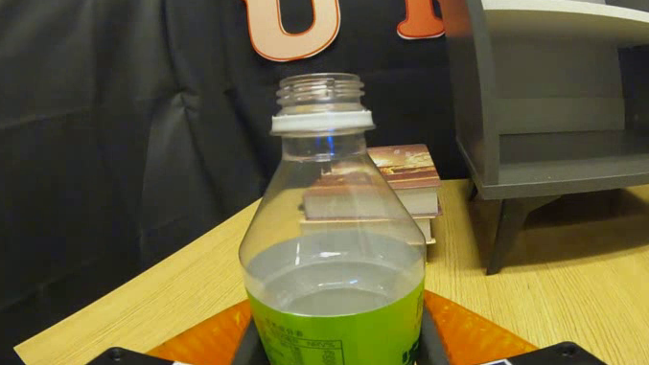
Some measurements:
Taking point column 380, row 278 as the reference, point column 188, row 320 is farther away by twenty-one centimetres.
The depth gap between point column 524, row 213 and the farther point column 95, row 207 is thirty-three centimetres.
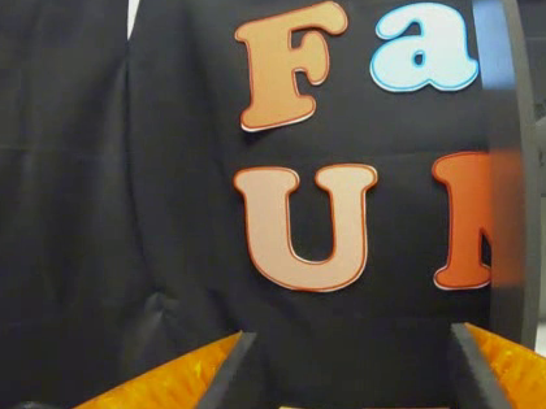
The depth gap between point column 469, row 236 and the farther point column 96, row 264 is nineteen centimetres.
